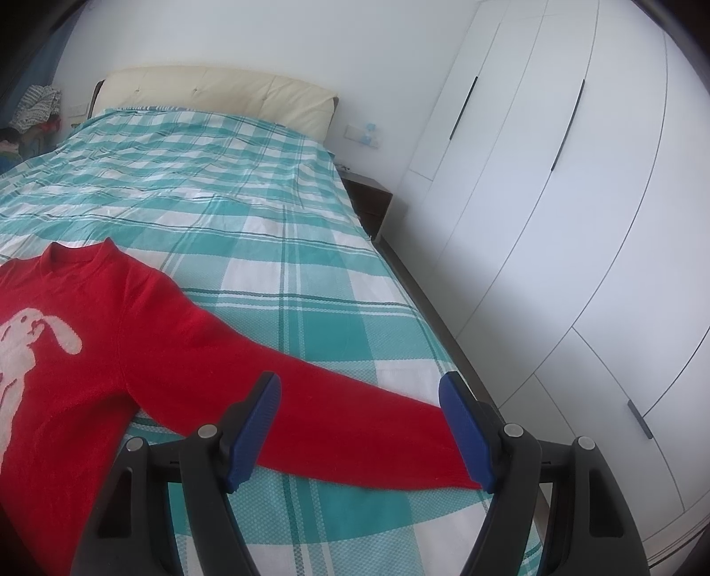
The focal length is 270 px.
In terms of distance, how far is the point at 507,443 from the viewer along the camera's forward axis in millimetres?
67

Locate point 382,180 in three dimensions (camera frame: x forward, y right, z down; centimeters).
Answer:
(176.6, 16.8, -86.7)

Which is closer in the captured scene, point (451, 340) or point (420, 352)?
point (420, 352)

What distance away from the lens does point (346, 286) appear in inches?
14.59

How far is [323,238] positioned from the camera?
1.602 ft

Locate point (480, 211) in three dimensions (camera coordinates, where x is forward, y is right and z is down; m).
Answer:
(1.099, 0.551, -0.425)

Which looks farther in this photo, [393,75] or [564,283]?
[393,75]

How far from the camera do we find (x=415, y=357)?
0.30m

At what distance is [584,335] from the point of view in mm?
610

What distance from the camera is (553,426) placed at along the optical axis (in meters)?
0.65

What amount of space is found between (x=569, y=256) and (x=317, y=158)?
1128mm

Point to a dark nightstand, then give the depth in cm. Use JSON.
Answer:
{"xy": [368, 200], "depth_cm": 146.6}

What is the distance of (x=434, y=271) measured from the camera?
1.38 m

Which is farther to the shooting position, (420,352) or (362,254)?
(362,254)

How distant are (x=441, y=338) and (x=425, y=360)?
40.60 inches

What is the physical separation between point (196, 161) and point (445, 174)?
1248 millimetres

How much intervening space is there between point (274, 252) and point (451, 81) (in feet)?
6.06

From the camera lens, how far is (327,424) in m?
0.21
